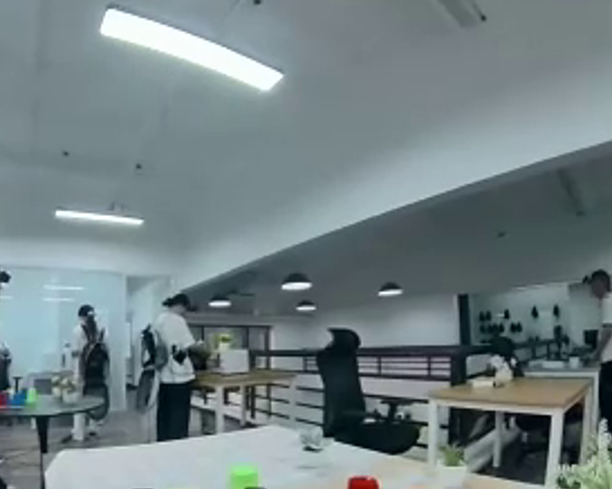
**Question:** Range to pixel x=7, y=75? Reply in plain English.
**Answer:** Roughly 2.49 metres.

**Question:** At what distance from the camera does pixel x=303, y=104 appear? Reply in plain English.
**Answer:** It's roughly 3.83 metres from the lens.

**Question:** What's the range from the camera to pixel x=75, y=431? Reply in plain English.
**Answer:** 2.72 metres from the camera.

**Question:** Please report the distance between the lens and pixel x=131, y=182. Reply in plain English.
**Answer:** Its depth is about 4.88 metres.

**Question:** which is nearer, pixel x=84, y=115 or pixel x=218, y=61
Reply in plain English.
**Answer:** The nearer one is pixel x=218, y=61.

